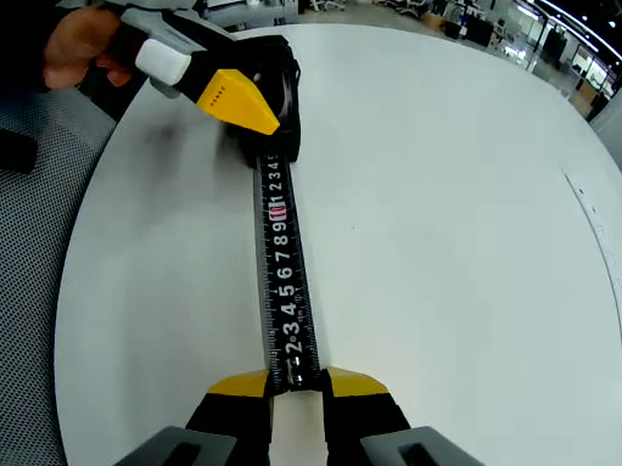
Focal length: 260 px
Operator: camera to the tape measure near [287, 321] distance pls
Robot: 4.9 inches
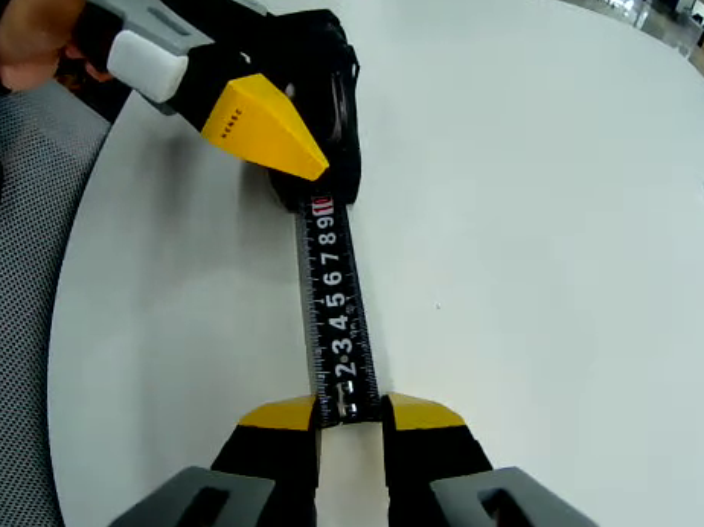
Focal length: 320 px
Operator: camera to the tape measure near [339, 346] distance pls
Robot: 4.8 inches
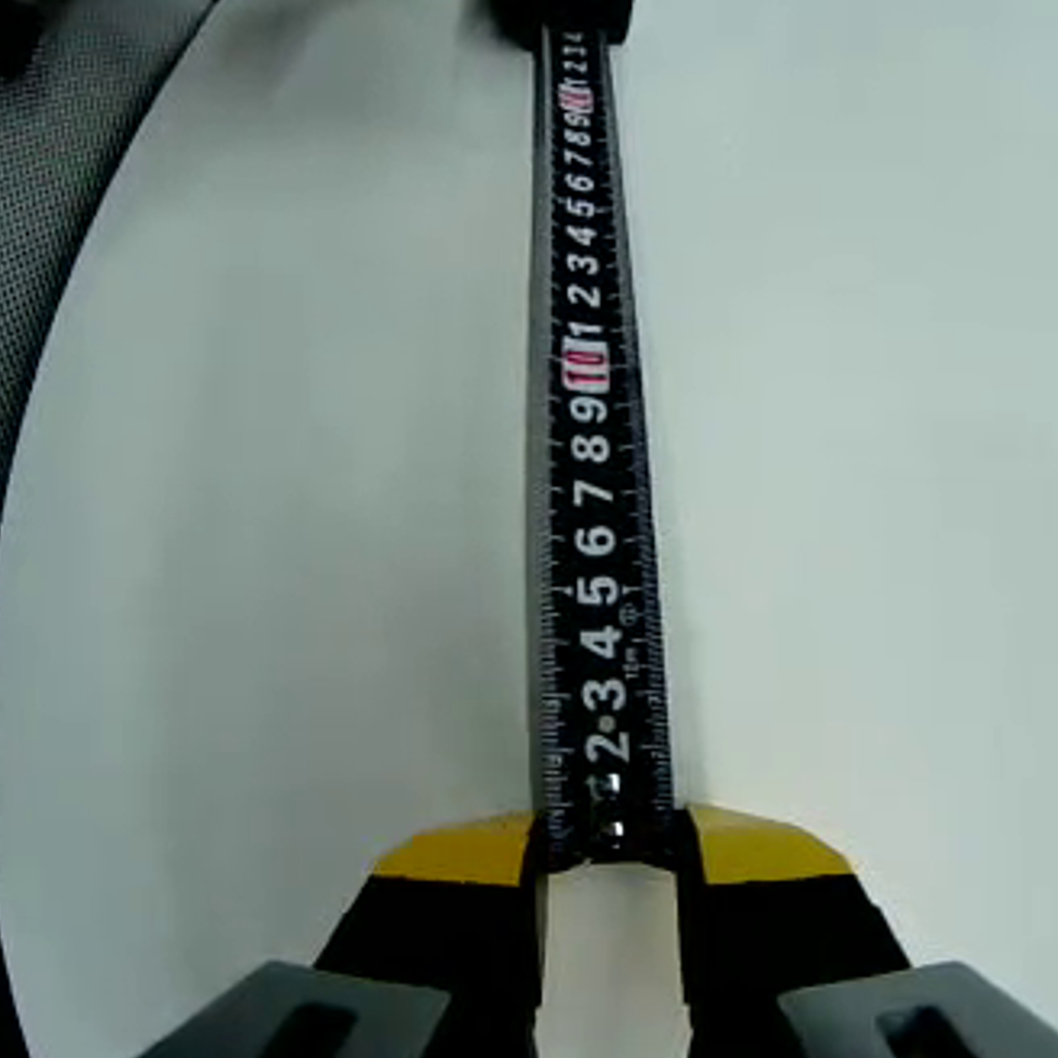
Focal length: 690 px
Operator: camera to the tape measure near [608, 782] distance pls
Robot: 4.5 inches
